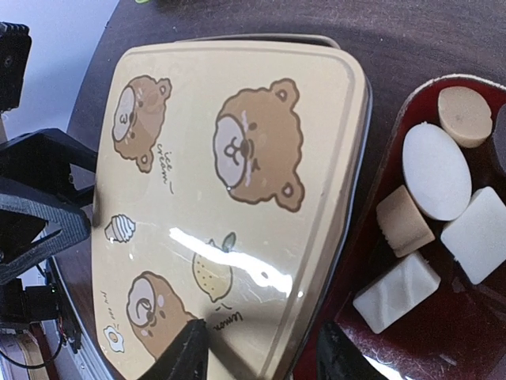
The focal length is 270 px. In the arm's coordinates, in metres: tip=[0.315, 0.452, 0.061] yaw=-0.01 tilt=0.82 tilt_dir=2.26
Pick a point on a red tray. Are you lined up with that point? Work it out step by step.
Red tray: at (452, 336)
Where the gripper would land, going straight down: (261, 332)
Error right in the image ≈ 0.073 m
Error up in the image ≈ -0.014 m
Image right, in the arm's axes = (cos(yaw), sin(yaw)) = (cos(-0.01), sin(-0.01)) = (1.000, -0.010)
Image up, in the arm's axes = (-sin(yaw), cos(yaw)) = (0.010, 1.000)
Move = error right × image right + error up × image up = 0.073 × (1.000, -0.010) + (-0.014) × (0.010, 1.000) = (0.073, -0.015) m
Target = tip + move = (0.315, 0.452) + (0.073, -0.015) = (0.388, 0.437) m
Length of the move = √(0.073² + (-0.015)²) = 0.075 m
Lined up (within 0.02 m)? 0.075 ≥ 0.02, so no
